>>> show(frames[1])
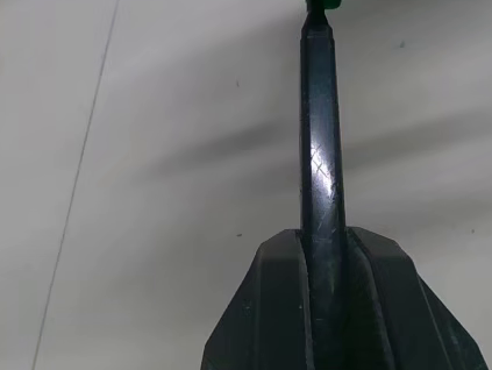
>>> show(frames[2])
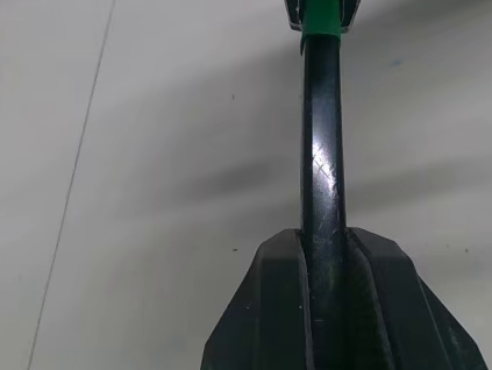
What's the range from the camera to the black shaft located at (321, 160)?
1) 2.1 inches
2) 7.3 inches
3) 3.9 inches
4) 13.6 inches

3

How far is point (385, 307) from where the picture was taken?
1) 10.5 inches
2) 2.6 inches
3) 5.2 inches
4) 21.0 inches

2

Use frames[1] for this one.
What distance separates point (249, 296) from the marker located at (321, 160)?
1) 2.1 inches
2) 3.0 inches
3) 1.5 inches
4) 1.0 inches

3

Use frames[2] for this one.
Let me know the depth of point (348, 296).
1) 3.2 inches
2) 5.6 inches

1

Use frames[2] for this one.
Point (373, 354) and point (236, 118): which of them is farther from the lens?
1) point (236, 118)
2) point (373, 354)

1

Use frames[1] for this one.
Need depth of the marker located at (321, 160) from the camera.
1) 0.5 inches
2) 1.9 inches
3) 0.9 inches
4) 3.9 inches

4

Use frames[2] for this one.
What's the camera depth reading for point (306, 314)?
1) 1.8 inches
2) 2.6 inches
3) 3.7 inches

2

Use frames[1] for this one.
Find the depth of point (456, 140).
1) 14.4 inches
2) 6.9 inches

2

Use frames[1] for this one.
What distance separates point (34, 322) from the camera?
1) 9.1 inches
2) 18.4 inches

1

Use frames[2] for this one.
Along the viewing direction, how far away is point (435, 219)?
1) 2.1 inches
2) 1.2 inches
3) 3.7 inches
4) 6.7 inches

4

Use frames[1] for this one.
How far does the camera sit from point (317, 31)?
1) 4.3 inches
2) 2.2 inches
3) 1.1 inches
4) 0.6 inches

1

